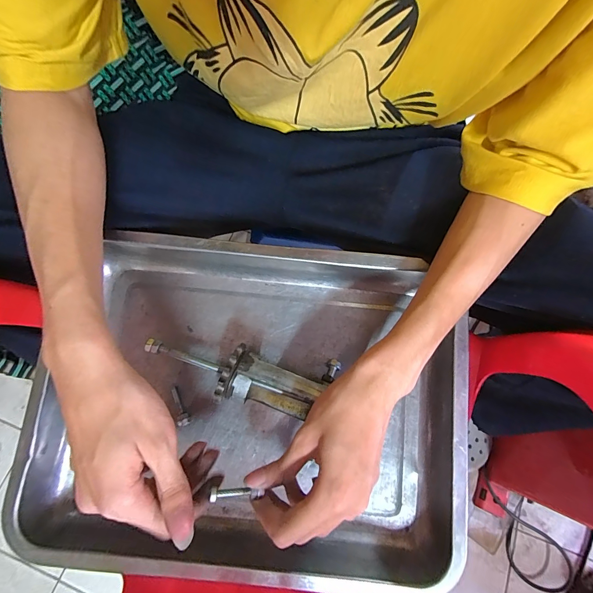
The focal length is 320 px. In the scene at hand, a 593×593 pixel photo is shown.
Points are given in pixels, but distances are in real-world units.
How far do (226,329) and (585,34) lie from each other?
347 mm

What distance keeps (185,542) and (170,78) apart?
71.8 cm

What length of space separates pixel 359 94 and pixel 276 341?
0.25 m

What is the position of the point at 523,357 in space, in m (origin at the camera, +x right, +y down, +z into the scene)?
(0.197, 0.053, 0.270)

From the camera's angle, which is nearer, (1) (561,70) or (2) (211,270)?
(1) (561,70)

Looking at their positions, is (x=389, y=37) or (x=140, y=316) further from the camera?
(x=140, y=316)

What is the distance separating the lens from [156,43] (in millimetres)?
578

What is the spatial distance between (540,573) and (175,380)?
79.8cm

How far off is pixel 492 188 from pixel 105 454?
1.123ft

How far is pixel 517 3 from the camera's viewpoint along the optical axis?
18.8 centimetres

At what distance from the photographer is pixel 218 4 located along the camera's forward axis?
24.8cm

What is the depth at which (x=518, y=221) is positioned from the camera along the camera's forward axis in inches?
9.94

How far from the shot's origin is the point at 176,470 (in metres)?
0.22

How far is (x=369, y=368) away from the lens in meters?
0.24

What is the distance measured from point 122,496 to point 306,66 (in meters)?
0.32

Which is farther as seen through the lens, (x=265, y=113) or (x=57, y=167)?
(x=265, y=113)

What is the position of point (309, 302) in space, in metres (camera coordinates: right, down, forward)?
(0.015, 0.007, 0.349)

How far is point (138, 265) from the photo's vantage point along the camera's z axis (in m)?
0.36

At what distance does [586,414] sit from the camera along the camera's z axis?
312 millimetres

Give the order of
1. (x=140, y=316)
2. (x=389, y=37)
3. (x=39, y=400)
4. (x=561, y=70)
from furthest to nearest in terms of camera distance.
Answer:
(x=140, y=316), (x=39, y=400), (x=389, y=37), (x=561, y=70)

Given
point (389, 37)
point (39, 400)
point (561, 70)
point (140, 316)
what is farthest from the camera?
point (140, 316)

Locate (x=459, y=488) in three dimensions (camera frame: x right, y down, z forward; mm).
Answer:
(140, 165, 268)

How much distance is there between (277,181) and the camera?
36.7 centimetres
